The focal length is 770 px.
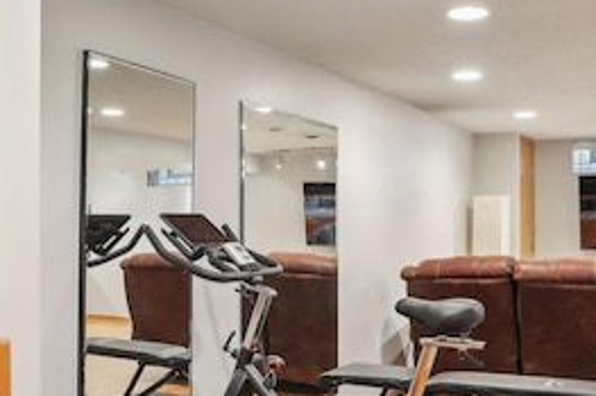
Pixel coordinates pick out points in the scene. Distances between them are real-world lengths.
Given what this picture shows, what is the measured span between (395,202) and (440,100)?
842 mm

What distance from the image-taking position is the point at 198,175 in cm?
341

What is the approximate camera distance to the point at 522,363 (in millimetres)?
4872

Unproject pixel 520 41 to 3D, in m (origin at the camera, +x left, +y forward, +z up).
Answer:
(-1.14, 4.01, 0.80)

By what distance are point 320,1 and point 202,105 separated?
696mm

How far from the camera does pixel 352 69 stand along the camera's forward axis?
4.67 m

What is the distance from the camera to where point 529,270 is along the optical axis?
192 inches

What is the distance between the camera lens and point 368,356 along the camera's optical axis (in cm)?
517

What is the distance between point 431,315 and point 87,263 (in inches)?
48.6

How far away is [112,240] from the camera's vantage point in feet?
9.21

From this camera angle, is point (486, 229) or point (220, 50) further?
point (486, 229)

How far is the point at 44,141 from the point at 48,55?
0.99ft

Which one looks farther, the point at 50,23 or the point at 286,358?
the point at 286,358

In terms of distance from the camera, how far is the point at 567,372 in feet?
15.5

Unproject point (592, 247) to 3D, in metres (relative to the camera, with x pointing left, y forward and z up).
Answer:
(-3.22, 8.40, -0.55)

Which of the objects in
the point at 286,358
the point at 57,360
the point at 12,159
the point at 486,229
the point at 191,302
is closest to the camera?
the point at 12,159

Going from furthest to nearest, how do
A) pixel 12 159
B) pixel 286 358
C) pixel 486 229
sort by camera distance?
pixel 486 229 → pixel 286 358 → pixel 12 159

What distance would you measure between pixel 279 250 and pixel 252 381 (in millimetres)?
1543

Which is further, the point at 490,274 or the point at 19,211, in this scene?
the point at 490,274

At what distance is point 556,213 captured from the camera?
28.3 ft

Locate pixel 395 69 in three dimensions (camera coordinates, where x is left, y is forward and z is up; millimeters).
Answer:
(-586, 4674, 768)

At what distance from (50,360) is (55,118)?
84 cm

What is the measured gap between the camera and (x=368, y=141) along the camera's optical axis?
207 inches
